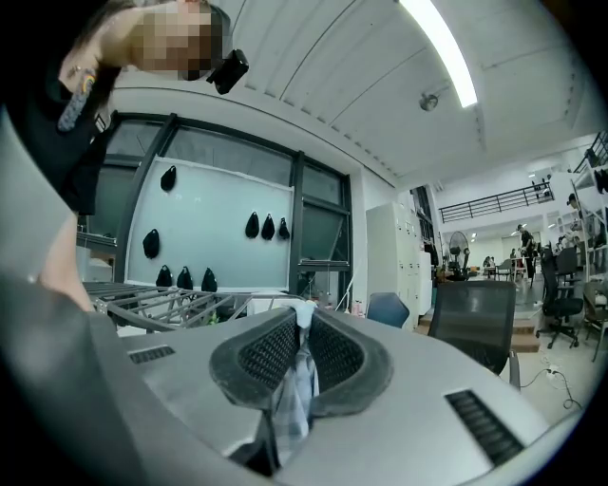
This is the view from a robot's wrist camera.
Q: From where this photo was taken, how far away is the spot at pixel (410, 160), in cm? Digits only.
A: 202.0
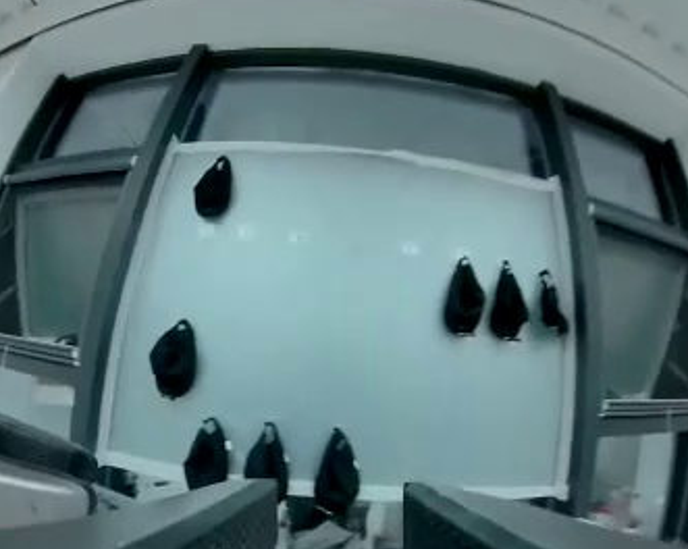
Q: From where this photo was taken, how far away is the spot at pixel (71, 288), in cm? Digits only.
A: 109.8
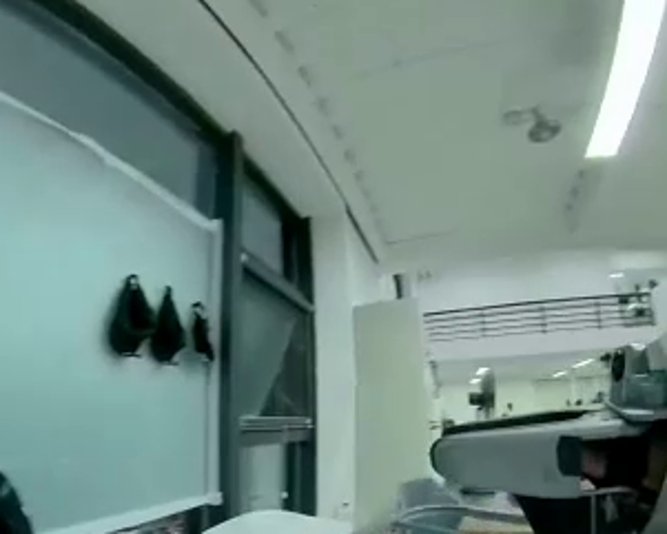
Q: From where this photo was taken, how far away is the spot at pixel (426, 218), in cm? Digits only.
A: 322.3
